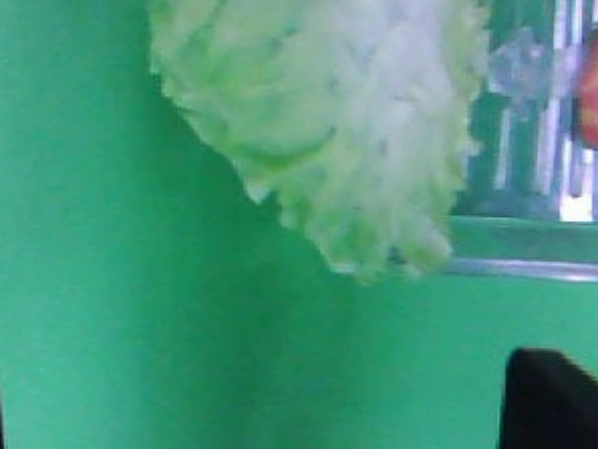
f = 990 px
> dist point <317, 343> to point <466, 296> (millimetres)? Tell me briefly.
Around 44 mm.
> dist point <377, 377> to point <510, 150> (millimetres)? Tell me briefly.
Around 73 mm.
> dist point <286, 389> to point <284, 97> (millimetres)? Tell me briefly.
Around 99 mm.
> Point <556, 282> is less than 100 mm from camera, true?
No.
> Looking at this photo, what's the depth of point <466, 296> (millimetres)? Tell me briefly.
Roughly 281 mm from the viewpoint.
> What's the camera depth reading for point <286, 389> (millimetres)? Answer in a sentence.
I'd estimate 275 mm.
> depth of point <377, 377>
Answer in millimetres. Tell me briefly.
Roughly 279 mm.
